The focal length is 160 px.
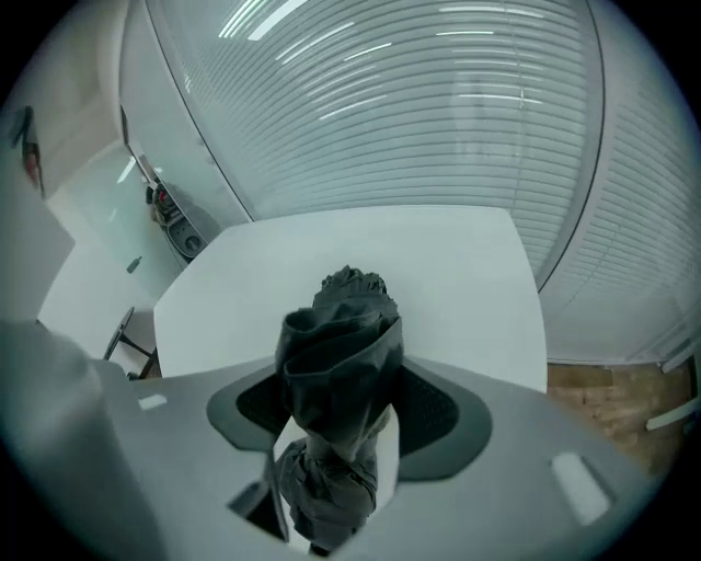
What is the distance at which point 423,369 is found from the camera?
76mm

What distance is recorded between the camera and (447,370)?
0.071 m

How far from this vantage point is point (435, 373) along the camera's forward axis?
71 mm

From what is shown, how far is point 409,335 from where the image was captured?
0.188m

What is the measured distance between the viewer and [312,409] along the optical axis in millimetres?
66
